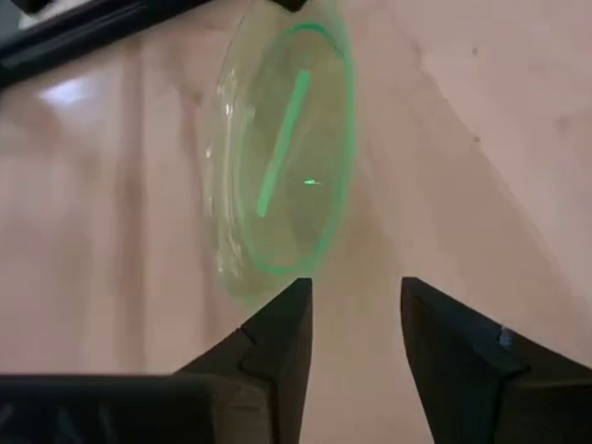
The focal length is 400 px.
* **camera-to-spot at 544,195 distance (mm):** 213
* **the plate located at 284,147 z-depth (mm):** 293
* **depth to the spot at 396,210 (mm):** 239
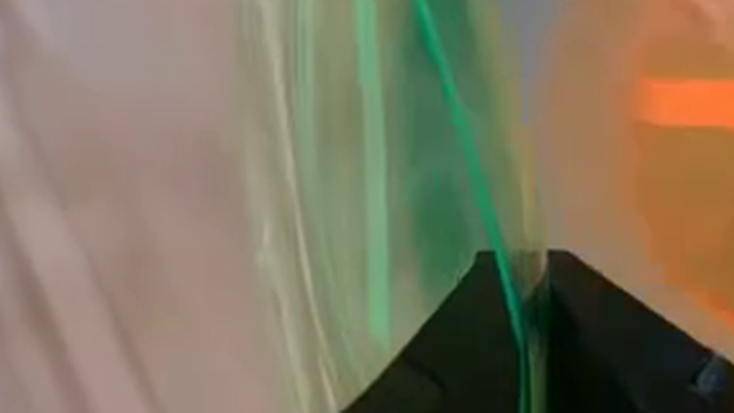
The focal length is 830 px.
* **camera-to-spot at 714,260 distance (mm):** 218
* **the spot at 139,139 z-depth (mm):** 448
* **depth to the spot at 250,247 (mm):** 380
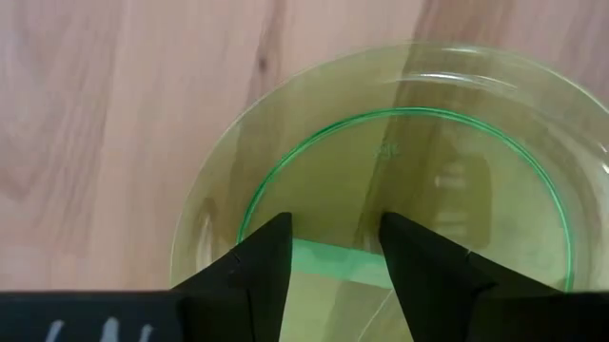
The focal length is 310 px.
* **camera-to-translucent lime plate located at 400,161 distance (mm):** 104
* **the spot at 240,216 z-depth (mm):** 109
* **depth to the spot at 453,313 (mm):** 63
